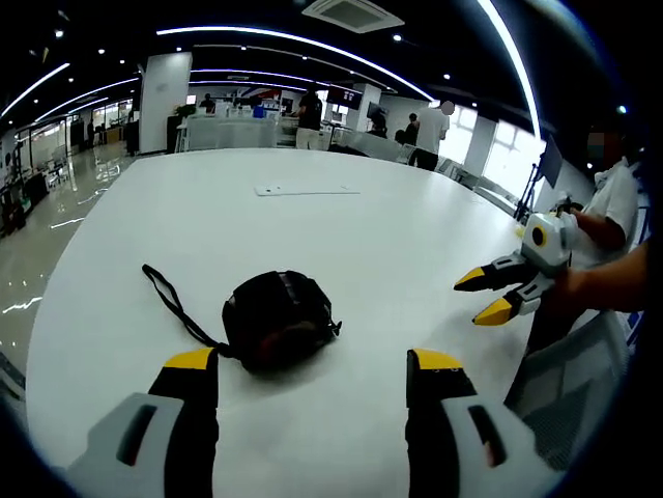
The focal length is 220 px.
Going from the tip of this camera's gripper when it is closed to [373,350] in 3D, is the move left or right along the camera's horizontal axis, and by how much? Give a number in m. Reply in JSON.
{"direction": "right", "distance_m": 0.050}

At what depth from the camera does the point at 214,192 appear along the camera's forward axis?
0.448m

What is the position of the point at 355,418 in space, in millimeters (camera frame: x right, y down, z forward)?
(29, 143, 147)

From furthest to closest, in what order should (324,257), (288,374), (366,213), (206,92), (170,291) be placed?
(206,92), (366,213), (324,257), (170,291), (288,374)

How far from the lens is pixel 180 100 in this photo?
3168 mm

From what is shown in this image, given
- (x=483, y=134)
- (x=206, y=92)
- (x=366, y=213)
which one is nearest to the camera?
(x=366, y=213)

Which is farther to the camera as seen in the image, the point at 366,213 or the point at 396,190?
the point at 396,190

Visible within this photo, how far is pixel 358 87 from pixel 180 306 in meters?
7.847

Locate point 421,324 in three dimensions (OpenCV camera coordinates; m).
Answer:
(0.126, 0.092, 0.250)

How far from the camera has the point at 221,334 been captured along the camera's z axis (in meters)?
0.190

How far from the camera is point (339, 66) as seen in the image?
4.347 meters

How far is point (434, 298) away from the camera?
29.7cm

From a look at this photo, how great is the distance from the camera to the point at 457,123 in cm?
460.2

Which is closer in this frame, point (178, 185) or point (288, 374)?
point (288, 374)

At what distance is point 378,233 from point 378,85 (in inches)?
296.21

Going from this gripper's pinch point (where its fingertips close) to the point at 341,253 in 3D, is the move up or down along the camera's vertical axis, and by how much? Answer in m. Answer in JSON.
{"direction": "up", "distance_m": 0.057}

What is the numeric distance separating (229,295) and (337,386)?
0.503 ft

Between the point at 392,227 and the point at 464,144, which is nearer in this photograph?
the point at 392,227

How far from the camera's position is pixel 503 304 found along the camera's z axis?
0.180 m

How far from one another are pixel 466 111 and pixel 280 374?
7130mm

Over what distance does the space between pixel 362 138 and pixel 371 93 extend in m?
5.777

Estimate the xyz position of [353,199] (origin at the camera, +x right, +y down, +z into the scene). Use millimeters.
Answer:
(81, -139, 561)

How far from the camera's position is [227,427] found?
4.67 inches

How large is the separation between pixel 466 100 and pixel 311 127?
5021mm

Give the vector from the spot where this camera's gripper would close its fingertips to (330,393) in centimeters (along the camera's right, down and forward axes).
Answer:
(0.4, 6.7, 5.0)

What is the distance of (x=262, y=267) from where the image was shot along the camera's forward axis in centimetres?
28.4

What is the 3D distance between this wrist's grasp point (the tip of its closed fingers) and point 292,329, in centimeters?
4.1
